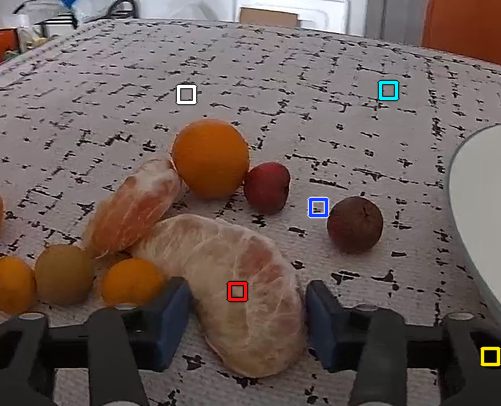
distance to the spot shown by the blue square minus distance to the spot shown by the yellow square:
0.147 meters
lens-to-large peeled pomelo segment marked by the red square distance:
0.133 meters
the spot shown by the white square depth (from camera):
0.321 meters
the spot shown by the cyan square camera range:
0.334 meters
